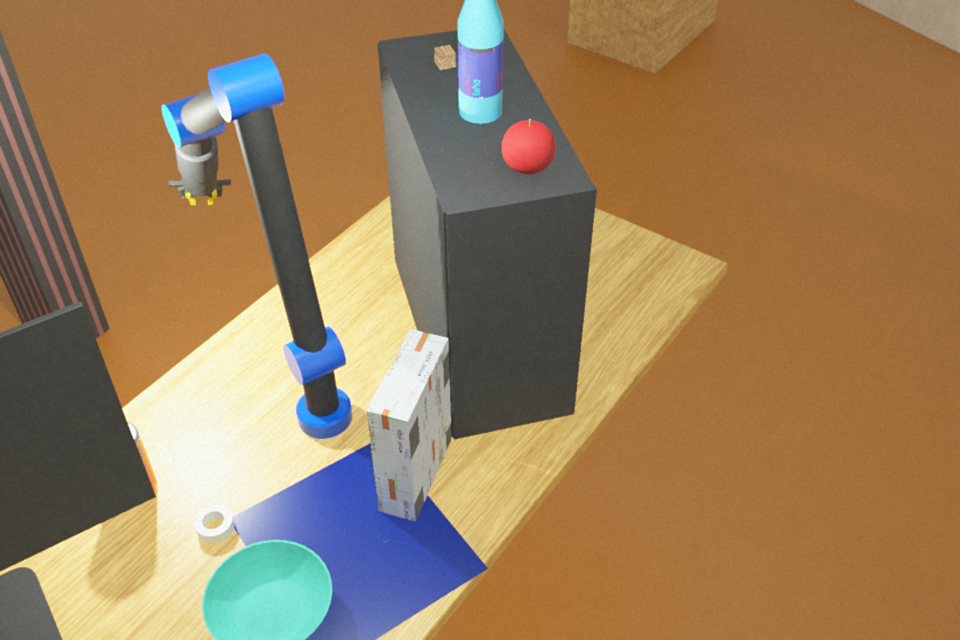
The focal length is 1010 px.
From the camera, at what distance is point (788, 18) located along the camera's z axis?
3.79m

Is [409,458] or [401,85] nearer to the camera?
[409,458]

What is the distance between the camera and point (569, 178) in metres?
1.32

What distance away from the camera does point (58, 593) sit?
1389 mm

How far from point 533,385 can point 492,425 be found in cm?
9.8

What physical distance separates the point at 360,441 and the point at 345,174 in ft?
5.49

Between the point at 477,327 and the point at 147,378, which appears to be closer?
the point at 477,327

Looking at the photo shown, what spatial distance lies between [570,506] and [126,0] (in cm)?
280.4

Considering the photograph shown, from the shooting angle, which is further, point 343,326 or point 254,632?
point 343,326

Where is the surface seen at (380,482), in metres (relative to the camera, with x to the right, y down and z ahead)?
(-0.140, 0.229, 1.429)

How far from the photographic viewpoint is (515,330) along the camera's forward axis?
1.44 metres

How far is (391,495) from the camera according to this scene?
4.735 ft

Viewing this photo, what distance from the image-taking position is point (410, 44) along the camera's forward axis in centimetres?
155.9

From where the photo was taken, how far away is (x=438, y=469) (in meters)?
1.54

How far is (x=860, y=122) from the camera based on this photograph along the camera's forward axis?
3.31 meters

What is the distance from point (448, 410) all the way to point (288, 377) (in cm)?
31.4

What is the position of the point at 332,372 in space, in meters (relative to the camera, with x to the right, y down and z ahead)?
(-0.221, 0.079, 1.521)
